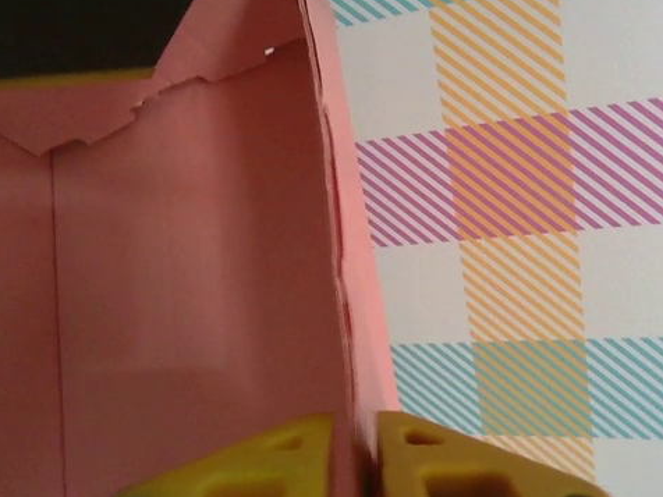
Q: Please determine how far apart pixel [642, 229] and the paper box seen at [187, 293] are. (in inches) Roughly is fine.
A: Close to 13 inches.
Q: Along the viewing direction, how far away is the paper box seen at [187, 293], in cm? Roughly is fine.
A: About 15 centimeters.
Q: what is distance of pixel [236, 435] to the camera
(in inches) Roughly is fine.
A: Around 6 inches.
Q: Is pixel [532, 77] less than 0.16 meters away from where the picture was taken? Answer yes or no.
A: no
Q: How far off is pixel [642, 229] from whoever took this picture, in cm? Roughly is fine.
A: I'd say 37 centimeters.
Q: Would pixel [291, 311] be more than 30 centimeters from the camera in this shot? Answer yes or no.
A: no
